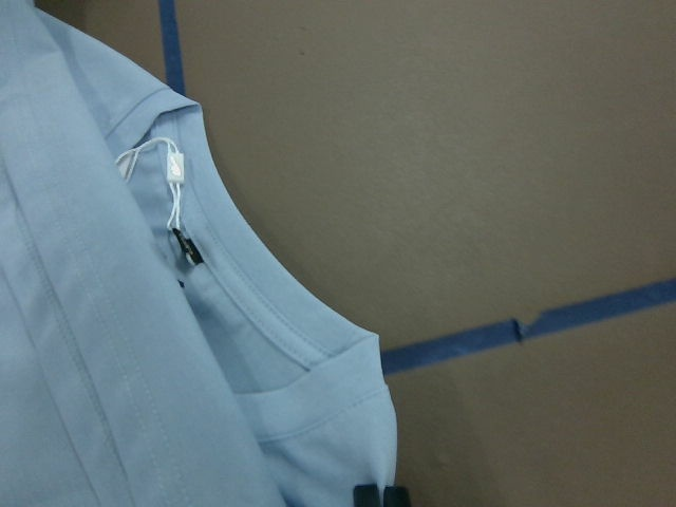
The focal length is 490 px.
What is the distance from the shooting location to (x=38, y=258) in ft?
0.686

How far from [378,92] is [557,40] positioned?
4.04 inches

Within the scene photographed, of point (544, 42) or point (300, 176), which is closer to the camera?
point (300, 176)

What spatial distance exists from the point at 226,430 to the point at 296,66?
0.634 ft

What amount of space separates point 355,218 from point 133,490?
143mm

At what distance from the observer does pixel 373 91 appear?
26.1cm

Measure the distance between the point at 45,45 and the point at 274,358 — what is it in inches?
7.73

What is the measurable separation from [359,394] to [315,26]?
210mm

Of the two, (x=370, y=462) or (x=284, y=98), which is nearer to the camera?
(x=370, y=462)

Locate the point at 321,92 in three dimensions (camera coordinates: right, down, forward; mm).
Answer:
(-10, -86, 263)

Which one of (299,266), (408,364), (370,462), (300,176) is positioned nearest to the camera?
(370,462)

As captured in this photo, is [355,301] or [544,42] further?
[544,42]

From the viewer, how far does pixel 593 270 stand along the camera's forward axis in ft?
0.702

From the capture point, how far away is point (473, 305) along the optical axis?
0.692 ft

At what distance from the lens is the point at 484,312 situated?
21.0 centimetres

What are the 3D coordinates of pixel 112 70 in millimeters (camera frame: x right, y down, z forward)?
(-117, -94, 251)

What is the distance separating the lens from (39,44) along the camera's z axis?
0.245 metres

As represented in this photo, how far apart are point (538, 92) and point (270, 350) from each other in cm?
18.8

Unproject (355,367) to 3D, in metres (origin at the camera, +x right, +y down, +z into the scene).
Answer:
(0.006, 0.045, 0.189)

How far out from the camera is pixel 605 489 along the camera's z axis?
18.0 cm

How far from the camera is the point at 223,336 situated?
207 mm

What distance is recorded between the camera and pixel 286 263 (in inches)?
8.83

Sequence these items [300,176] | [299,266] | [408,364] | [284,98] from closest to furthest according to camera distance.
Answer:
1. [408,364]
2. [299,266]
3. [300,176]
4. [284,98]
